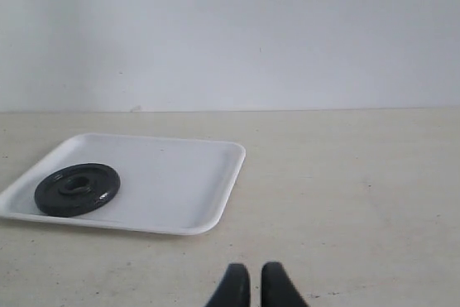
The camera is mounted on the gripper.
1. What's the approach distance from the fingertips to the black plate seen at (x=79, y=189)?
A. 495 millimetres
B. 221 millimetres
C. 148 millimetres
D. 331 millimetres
D.
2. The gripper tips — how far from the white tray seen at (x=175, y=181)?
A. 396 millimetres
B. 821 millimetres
A.
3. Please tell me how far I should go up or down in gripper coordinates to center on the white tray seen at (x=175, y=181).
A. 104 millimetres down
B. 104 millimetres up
A.
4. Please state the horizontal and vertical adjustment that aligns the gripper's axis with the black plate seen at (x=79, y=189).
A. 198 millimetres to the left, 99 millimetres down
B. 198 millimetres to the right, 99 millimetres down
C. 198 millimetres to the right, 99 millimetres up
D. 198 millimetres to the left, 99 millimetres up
A.
